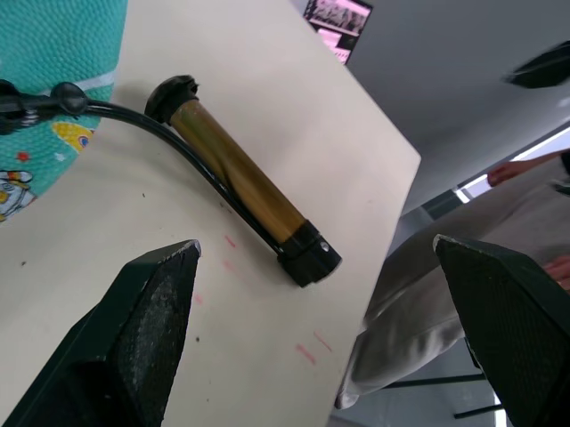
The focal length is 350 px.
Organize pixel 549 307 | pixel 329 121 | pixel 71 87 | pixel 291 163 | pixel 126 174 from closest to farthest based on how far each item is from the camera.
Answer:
pixel 549 307 → pixel 71 87 → pixel 126 174 → pixel 291 163 → pixel 329 121

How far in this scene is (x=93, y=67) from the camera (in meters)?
0.161

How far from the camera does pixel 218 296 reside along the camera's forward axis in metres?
0.228

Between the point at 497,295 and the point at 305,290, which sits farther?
the point at 305,290

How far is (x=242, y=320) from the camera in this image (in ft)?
0.757

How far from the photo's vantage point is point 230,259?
24.9cm

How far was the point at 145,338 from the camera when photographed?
0.216 feet

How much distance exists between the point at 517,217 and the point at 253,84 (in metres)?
0.728

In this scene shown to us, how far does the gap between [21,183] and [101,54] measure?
0.222ft

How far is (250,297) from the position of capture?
24.3cm

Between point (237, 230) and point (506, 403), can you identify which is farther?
point (237, 230)

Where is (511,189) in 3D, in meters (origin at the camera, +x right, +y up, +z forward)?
(0.556, 0.049, 0.853)

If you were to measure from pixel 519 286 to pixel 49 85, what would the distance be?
0.183 metres

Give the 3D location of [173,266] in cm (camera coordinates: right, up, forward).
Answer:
(-2.6, -1.3, 8.3)

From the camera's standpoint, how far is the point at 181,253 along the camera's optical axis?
0.089 metres

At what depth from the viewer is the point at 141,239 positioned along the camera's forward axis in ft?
0.701

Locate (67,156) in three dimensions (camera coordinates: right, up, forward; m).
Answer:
(-0.100, 0.025, 0.162)

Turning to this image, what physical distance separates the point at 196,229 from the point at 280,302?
3.18 inches

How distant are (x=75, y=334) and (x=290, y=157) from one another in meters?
0.305

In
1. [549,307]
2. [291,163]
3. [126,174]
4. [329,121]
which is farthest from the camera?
[329,121]

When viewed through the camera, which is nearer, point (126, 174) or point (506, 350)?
point (506, 350)

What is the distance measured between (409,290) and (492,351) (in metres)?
0.806

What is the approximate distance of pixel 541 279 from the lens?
0.070 meters
